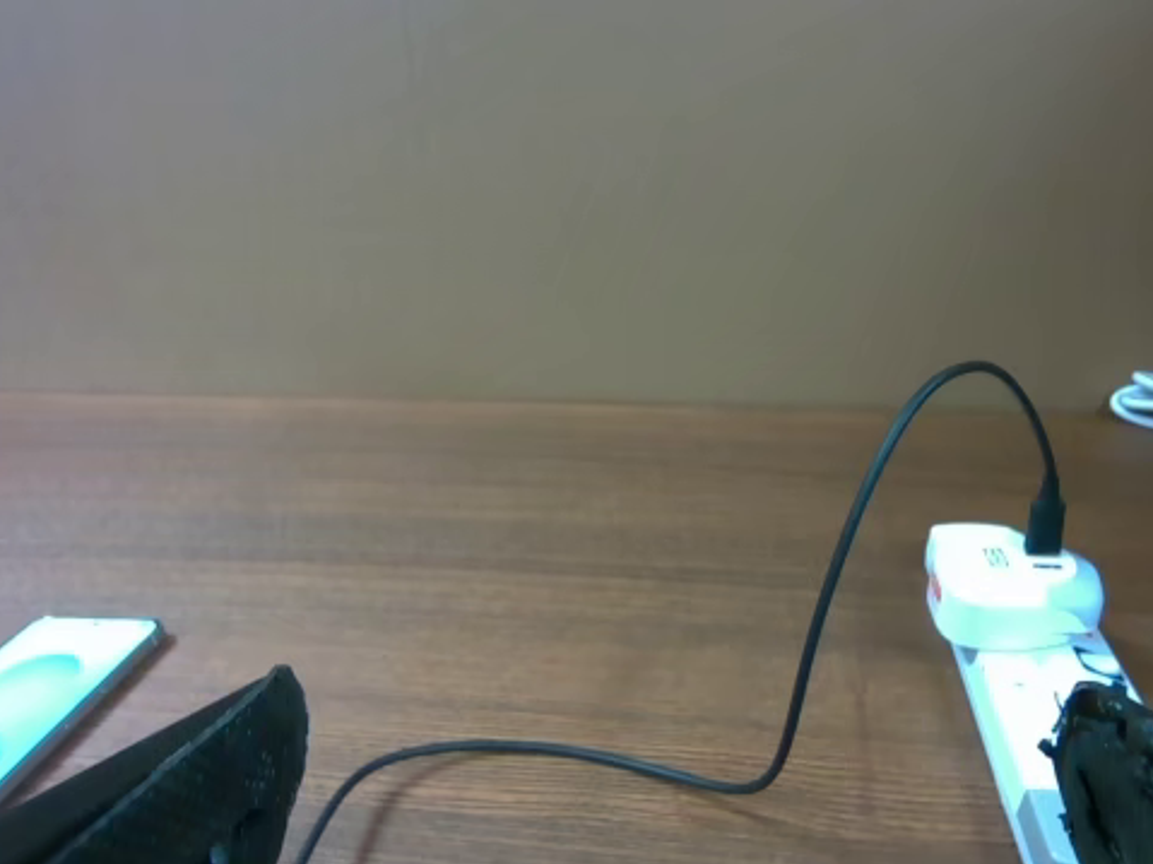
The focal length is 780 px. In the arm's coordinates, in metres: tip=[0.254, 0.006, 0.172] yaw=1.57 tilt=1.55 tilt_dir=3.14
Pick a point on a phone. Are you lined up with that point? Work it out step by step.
Phone: at (8, 711)
Where the gripper would land if lowered vertically: below the image
Gap right in the image ≈ -0.288 m
Gap up in the image ≈ 0.174 m
Image right, in the arm's axes = (cos(yaw), sin(yaw)) = (cos(1.57), sin(1.57)) = (0.001, 1.000)
Image up, in the arm's axes = (-sin(yaw), cos(yaw)) = (-1.000, 0.001)
Move = gap right × image right + gap up × image up = -0.288 × (0.001, 1.000) + 0.174 × (-1.000, 0.001) = (-0.174, -0.288) m
New position = tip + move = (0.254, 0.006) + (-0.174, -0.288) = (0.080, -0.282) m
Distance to move = √((-0.174)² + (-0.288)²) = 0.336 m
Lined up (within 0.02 m)? 0.336 ≥ 0.02, so no
